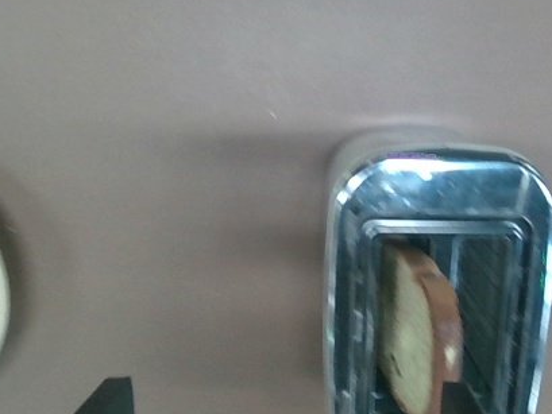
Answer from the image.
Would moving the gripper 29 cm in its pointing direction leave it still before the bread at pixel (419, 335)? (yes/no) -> No.
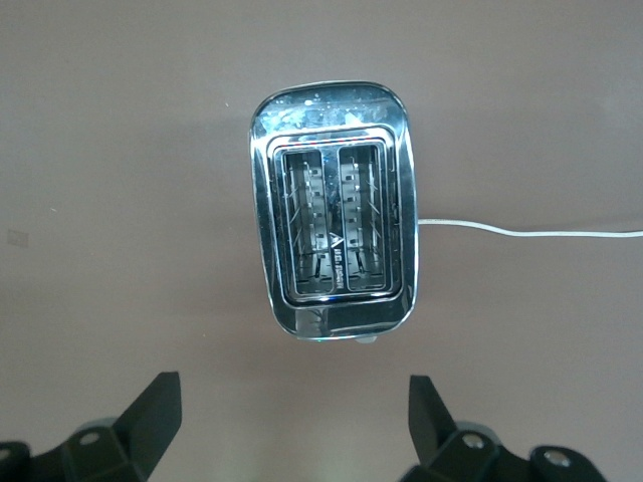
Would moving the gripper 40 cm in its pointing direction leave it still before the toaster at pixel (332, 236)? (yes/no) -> No.
